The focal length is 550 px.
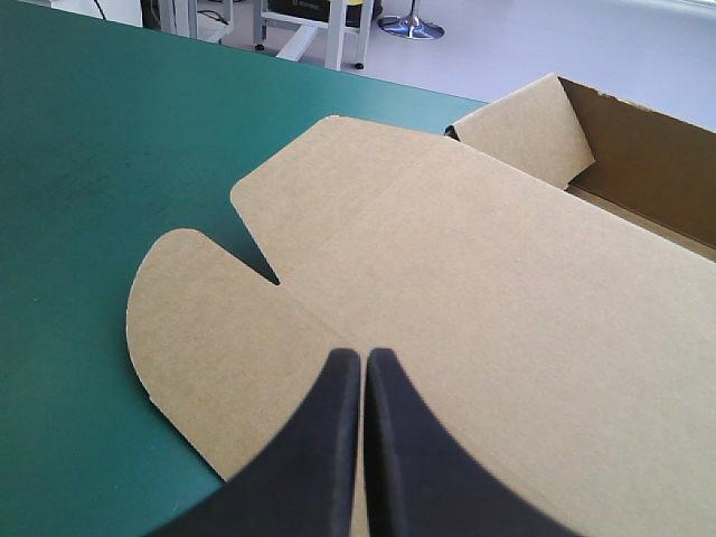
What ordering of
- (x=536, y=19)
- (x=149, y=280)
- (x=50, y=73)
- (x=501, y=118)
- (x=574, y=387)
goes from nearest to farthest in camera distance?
(x=574, y=387), (x=149, y=280), (x=501, y=118), (x=50, y=73), (x=536, y=19)

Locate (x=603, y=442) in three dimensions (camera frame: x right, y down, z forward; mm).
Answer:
(125, 101, 283)

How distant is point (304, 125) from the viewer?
630 millimetres

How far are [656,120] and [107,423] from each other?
0.51m

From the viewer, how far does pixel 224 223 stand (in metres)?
0.47

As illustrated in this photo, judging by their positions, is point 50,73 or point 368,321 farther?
point 50,73

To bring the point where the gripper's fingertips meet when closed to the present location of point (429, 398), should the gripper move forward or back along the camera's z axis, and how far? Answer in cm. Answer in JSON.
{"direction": "forward", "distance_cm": 18.3}

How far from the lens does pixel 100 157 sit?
524 millimetres

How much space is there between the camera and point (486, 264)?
355mm

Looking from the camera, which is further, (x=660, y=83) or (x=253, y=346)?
(x=660, y=83)

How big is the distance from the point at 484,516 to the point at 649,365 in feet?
0.93

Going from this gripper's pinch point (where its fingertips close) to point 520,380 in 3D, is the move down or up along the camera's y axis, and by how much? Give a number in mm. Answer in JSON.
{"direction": "down", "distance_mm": 44}

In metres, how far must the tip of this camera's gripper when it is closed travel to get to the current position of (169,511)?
0.21

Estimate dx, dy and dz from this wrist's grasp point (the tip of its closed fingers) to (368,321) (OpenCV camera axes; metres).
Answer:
(0.006, 0.017, 0.219)

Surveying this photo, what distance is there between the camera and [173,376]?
0.33m

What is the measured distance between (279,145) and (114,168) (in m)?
0.16

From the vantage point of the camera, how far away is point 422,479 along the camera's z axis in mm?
72

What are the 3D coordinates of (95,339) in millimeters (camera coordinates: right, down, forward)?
(-166, 62, 354)

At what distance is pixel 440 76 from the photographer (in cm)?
280.8

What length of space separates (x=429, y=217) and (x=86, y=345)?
0.24 meters

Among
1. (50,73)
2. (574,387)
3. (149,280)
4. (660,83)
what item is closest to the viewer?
(574,387)

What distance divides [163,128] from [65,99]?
4.84 inches

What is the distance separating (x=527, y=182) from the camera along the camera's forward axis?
39.5cm

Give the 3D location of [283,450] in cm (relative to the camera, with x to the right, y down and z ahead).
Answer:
(-1.0, 3.0, 8.0)

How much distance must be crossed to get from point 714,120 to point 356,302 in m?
2.97

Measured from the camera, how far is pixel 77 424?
1.005ft

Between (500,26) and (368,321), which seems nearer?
(368,321)
